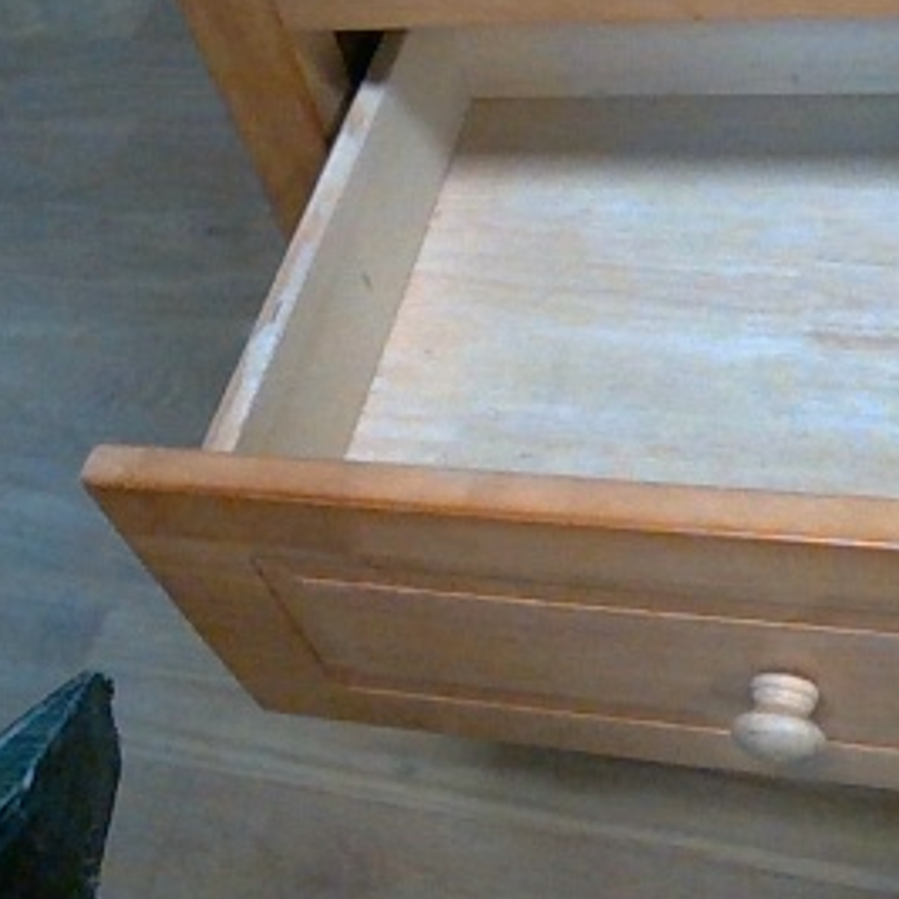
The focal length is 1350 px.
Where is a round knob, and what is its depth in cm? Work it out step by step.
Position in the image: (779, 725)
Edge pixels: (777, 671), (777, 762)
Span in the image = 762 - 671 = 91 px
Physical span ≈ 2.4 cm
Depth = focal length * physical span / span in the image = 1350 * 2.4 / 91 = 35.6 cm
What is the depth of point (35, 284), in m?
1.043
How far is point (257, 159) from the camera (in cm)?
52.0
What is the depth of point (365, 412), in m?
0.491
